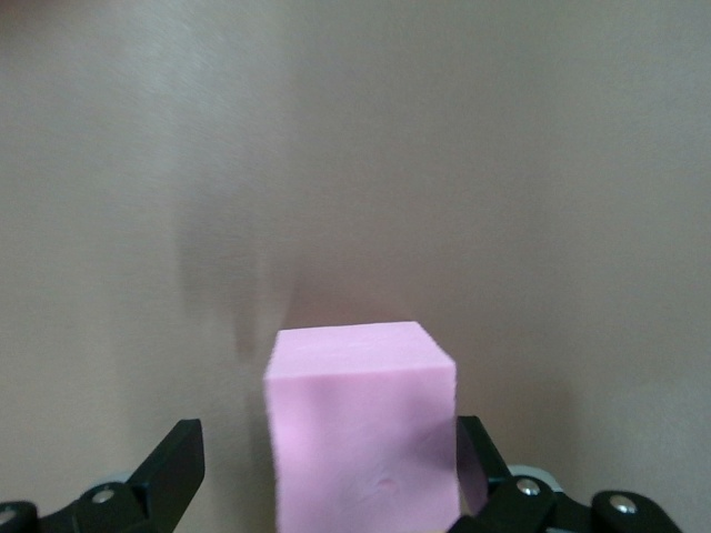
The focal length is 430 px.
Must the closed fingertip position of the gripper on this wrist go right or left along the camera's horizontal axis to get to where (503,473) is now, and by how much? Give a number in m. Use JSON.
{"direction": "right", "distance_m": 0.049}

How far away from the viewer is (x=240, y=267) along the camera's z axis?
0.188 m

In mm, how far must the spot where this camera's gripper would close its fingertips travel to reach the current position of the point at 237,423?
55

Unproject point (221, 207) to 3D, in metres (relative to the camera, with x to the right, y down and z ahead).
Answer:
(-0.059, -0.026, 0.184)

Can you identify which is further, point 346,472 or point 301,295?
point 301,295

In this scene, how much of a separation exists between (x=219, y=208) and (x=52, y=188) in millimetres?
68

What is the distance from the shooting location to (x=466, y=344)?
0.202m

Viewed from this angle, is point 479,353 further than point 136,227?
Yes

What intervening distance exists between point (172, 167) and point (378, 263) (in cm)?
9.7

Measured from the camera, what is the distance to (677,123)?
0.199 m

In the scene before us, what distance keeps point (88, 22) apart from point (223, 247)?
0.103 meters

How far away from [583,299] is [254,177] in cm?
16.3

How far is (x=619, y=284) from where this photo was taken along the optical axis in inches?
8.11

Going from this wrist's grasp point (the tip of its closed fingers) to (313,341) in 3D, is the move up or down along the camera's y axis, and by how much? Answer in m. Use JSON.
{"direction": "up", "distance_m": 0.030}

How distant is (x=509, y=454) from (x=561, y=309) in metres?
0.076

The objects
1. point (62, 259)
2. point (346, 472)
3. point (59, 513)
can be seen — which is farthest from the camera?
point (62, 259)

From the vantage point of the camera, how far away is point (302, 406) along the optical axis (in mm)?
137

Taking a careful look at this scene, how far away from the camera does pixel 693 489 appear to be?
0.224 metres

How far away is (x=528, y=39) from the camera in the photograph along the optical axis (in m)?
0.188

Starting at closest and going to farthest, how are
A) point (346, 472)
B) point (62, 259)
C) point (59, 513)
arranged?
1. point (59, 513)
2. point (346, 472)
3. point (62, 259)

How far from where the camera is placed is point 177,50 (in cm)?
17.5

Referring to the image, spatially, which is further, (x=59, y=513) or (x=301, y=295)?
(x=301, y=295)

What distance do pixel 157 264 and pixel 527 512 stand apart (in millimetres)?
163

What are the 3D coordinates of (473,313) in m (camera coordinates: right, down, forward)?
(0.054, 0.021, 0.201)

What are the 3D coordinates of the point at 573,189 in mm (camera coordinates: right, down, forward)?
(100, -37, 198)

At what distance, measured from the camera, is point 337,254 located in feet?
0.628

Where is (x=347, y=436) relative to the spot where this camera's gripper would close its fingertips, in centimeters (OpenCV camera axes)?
(0.7, -0.5, -2.5)
